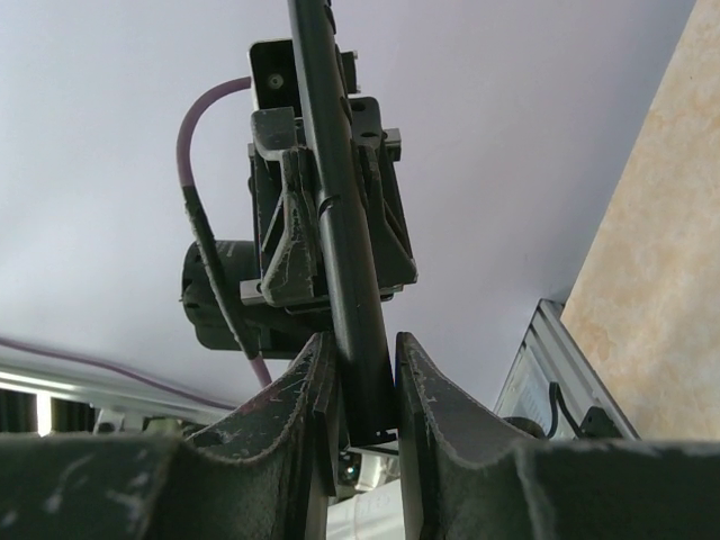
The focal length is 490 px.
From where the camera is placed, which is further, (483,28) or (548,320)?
(548,320)

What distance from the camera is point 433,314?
69.1cm

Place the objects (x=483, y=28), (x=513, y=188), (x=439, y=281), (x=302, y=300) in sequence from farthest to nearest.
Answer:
(x=439, y=281) > (x=513, y=188) > (x=483, y=28) > (x=302, y=300)

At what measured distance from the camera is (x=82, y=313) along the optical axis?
703 mm

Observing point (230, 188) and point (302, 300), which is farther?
point (230, 188)

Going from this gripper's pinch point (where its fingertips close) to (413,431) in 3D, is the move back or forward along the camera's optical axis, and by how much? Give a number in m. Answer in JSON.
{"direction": "back", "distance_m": 0.073}

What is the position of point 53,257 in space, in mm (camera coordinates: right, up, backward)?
(-411, 17, -666)

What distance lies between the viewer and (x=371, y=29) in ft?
1.785

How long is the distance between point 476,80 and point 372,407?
0.525 meters

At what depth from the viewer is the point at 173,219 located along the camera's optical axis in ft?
2.102

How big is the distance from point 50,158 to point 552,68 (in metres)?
0.614

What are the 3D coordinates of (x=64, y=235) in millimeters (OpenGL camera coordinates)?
(-388, 45, -653)

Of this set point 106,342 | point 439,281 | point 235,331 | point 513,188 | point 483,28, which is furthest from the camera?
point 106,342

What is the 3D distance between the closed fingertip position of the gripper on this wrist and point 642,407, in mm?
388

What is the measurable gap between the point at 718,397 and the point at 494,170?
0.353m

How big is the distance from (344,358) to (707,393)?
361 millimetres

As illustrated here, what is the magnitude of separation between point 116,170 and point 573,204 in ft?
1.902

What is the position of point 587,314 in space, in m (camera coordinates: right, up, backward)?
(0.264, -0.051, -0.549)

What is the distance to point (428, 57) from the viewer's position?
0.553 metres

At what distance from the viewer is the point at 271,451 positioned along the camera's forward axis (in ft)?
0.205

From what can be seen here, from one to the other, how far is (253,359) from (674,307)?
356 millimetres

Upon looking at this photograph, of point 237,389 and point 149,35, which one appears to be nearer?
point 149,35

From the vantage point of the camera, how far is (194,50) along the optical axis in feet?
1.829

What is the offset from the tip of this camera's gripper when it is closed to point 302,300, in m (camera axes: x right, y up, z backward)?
(-0.027, 0.008, -0.059)

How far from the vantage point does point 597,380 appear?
1.644 ft

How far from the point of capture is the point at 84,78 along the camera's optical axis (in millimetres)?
570

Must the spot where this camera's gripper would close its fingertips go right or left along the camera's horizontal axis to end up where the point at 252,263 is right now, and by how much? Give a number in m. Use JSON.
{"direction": "left", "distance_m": 0.068}
